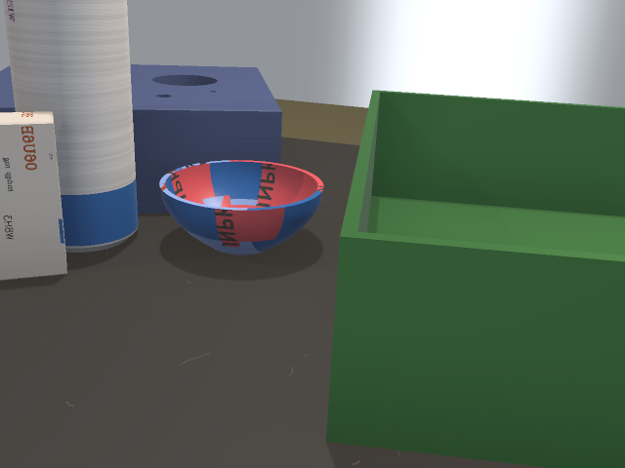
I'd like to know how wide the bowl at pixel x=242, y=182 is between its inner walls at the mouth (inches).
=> 3.0 inches
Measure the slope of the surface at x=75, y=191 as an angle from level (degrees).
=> 90°
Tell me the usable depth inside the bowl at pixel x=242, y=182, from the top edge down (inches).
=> 1.2 inches
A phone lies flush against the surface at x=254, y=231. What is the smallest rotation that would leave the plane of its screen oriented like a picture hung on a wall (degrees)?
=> 28°
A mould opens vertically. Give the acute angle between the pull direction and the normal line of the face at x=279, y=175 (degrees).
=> 77°
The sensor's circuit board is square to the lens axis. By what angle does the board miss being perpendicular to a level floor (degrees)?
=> 22°
